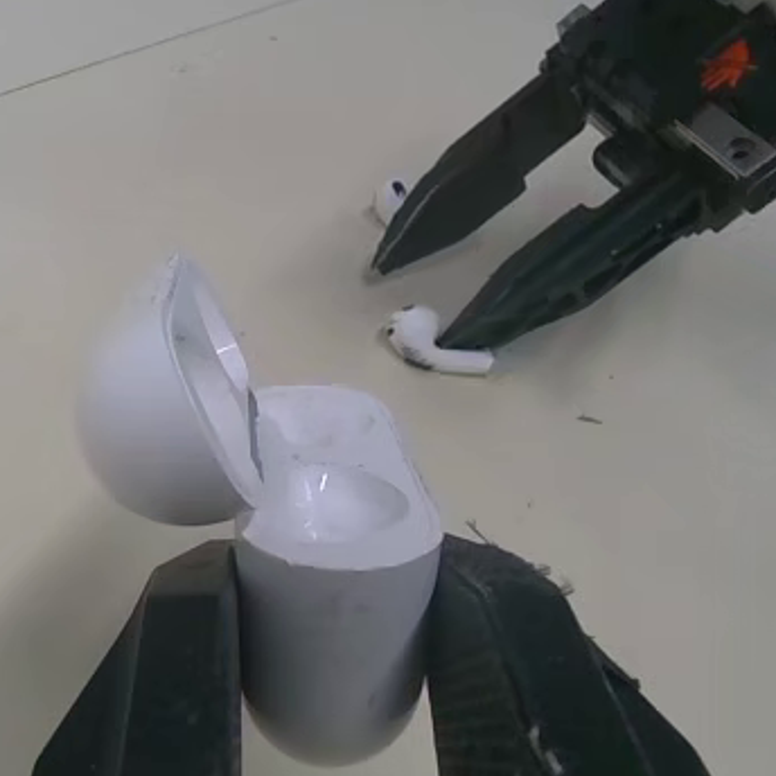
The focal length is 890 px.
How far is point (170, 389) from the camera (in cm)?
8.2
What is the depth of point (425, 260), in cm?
27.8
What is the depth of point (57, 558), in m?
0.17
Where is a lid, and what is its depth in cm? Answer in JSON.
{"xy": [165, 402], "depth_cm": 8.2}
